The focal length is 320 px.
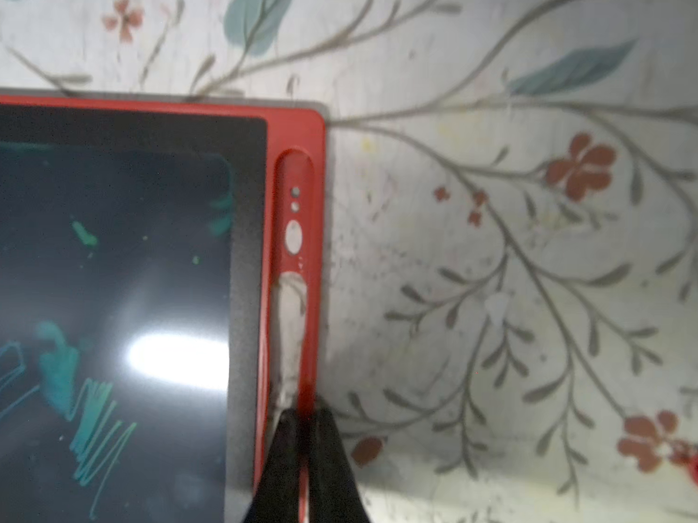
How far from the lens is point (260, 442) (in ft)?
0.306

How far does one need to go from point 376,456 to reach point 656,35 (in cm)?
12.5

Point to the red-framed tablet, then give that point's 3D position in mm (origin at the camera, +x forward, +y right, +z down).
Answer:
(70, 264), at (82, -81, 1)

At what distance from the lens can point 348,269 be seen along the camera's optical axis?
0.089 m

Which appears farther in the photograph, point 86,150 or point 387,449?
point 387,449

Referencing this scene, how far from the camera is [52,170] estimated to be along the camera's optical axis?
0.256ft

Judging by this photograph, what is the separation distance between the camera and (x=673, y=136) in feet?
0.284

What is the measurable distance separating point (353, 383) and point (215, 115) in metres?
0.080

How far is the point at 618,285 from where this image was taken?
0.093 metres

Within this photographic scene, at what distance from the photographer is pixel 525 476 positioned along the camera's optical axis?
10.3cm

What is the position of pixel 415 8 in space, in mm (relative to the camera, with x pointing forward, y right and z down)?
(78, 16, -59)

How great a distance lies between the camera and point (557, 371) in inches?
3.82

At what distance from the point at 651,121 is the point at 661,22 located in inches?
0.82

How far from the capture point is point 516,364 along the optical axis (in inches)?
3.78

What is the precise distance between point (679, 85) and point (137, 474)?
0.583 feet

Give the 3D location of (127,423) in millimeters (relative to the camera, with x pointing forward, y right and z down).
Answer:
(91, -68, 46)
